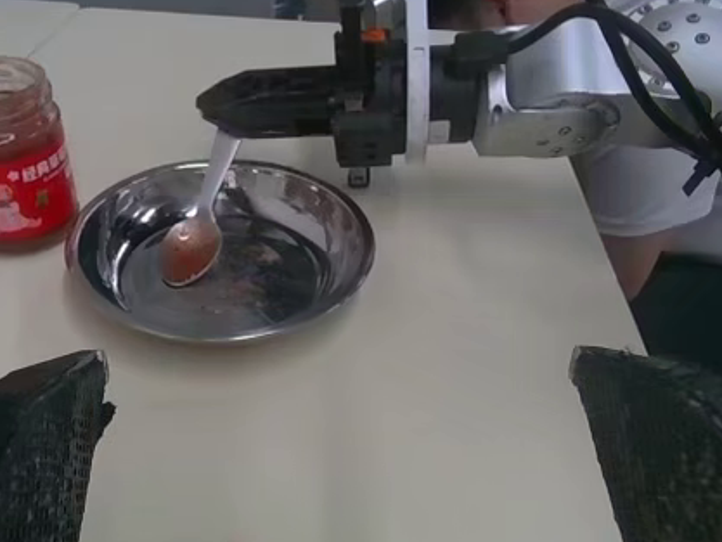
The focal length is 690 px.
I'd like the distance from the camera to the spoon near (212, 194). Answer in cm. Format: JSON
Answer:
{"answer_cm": 34.6}
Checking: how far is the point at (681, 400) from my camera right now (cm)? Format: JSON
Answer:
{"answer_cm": 7.9}
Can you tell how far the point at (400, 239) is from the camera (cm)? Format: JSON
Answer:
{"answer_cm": 35.7}
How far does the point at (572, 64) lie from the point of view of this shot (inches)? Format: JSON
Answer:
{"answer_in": 12.5}
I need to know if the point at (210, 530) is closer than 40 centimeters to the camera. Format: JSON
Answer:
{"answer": true}
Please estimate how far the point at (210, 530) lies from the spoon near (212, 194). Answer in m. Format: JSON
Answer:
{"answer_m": 0.181}
